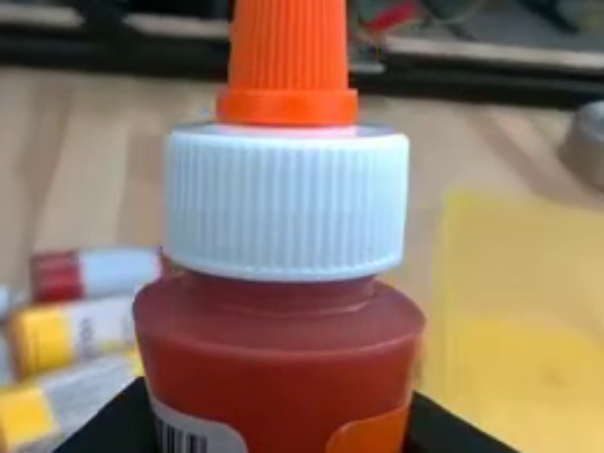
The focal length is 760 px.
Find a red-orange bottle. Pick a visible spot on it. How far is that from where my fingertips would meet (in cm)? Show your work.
Where the fingertips would meet: at (277, 415), depth ≈ 10.9 cm
Red-orange bottle: at (279, 338), depth ≈ 7.7 cm
Forward = object depth - fingertip depth = 7.7 - 10.9 = -3.2 cm
Right of the fingertips ≈ -0.3 cm
Down from the fingertips ≈ -1.3 cm
Distance = sqrt(forward^2 + right^2 + down^2) = sqrt((-3.2)^2 + (-0.3)^2 + (-1.3)^2) = 3.5 cm
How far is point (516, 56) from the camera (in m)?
0.754
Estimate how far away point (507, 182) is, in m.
0.541
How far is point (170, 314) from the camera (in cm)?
8.3
